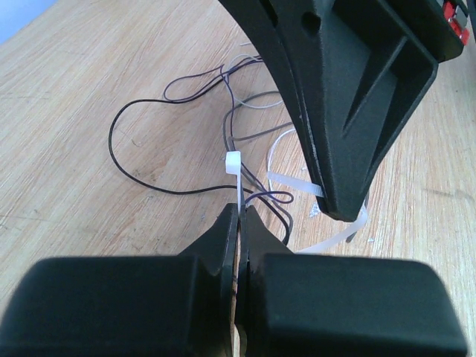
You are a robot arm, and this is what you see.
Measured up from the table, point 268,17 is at 0.18 m.
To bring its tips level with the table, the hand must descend 0.11 m.
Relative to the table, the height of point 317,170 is 0.14 m.
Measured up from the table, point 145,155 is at 0.00 m.
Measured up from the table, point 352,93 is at 0.16 m.
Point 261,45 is 0.17 m above the table.
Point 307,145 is 0.14 m above the table.
